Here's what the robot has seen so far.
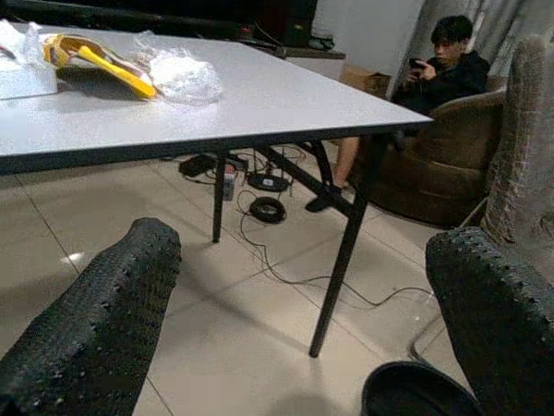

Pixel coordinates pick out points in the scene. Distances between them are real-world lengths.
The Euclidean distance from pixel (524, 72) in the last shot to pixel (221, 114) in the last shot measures twenty-eight inches.
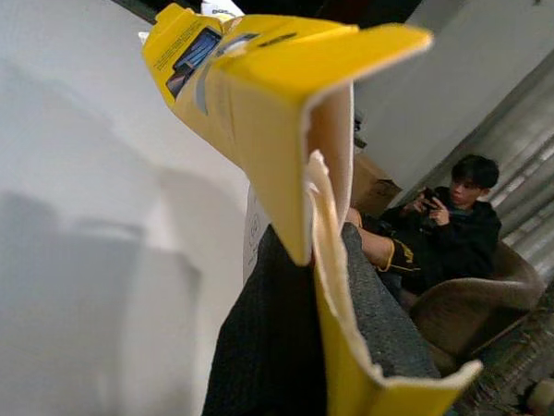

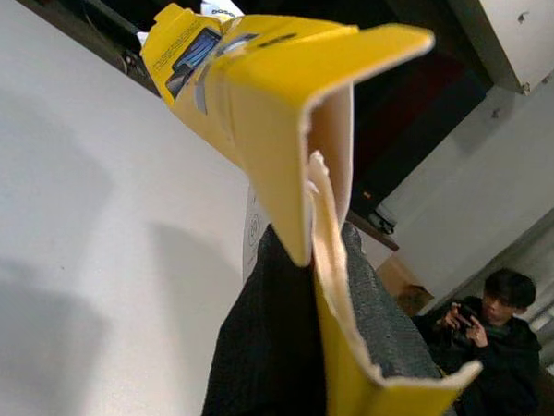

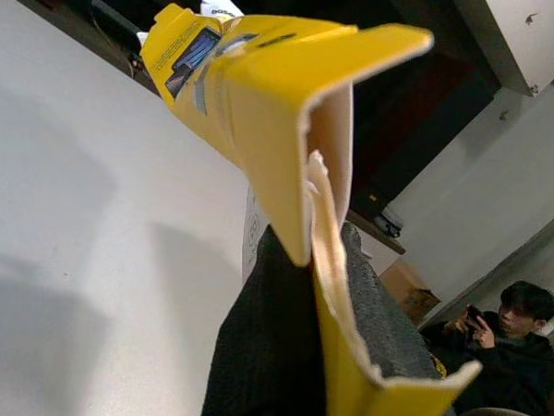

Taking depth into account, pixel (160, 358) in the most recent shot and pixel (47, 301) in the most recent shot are three inches apart.
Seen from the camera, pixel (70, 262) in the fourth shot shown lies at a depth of ten inches.
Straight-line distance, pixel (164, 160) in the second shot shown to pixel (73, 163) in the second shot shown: three inches.
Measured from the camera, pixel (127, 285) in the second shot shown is eight inches away.
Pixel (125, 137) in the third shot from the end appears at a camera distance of thirteen inches.
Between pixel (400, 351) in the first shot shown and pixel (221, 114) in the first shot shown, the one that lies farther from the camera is pixel (400, 351) in the first shot shown.
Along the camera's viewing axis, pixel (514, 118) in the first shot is thirty-three inches out.
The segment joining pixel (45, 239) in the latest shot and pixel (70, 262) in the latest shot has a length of one inch.
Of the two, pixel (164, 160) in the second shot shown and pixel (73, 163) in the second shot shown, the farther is pixel (164, 160) in the second shot shown.
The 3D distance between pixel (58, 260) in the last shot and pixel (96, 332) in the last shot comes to two inches.
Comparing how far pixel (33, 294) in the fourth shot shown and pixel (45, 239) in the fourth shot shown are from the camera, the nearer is pixel (33, 294) in the fourth shot shown.
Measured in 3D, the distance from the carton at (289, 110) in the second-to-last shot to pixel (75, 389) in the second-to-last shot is eight inches.
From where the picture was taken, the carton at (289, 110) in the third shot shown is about three inches away.
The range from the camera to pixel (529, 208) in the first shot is thirty-six inches.
